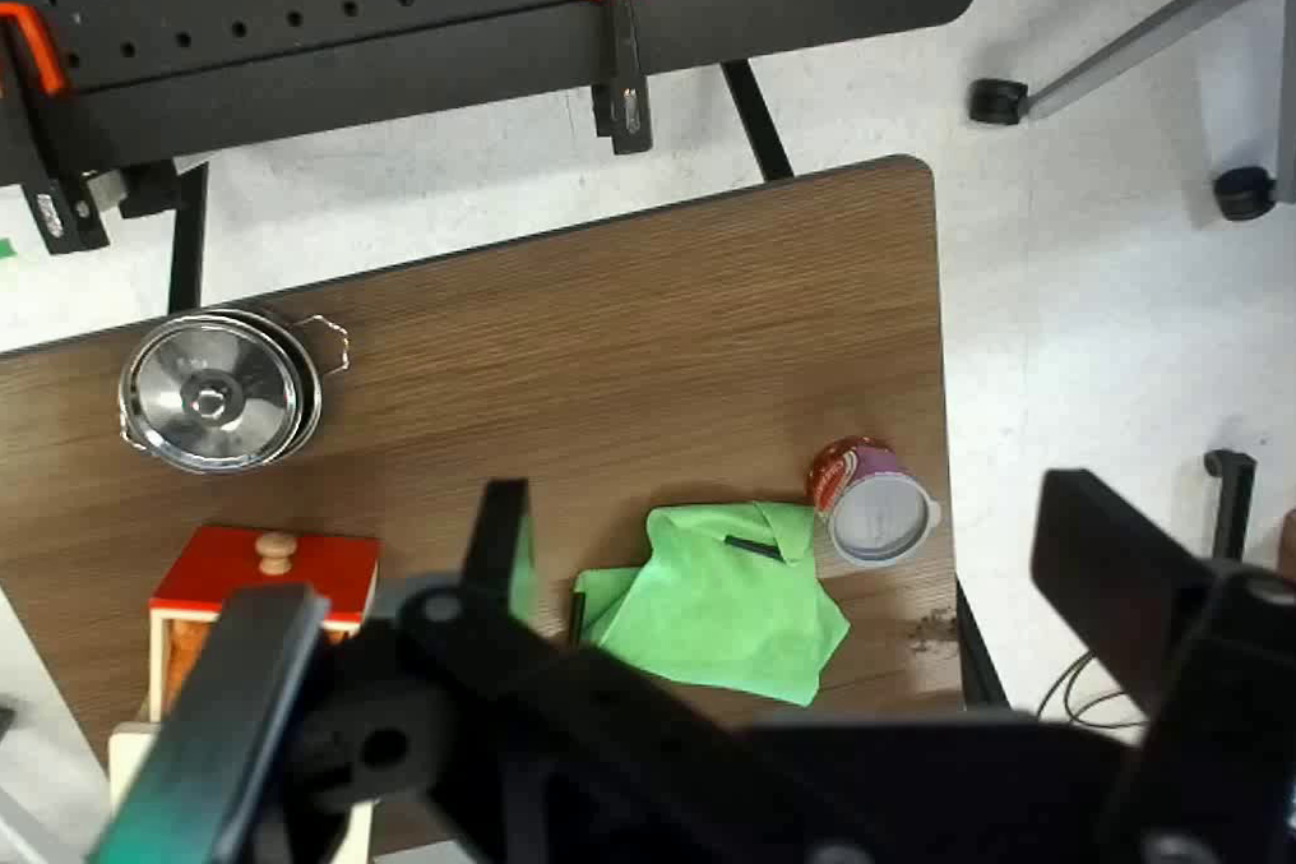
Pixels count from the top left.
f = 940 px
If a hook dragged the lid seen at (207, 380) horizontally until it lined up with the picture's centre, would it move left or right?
right
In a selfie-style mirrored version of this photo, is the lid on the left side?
no
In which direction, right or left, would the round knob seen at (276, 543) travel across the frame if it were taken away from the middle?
left
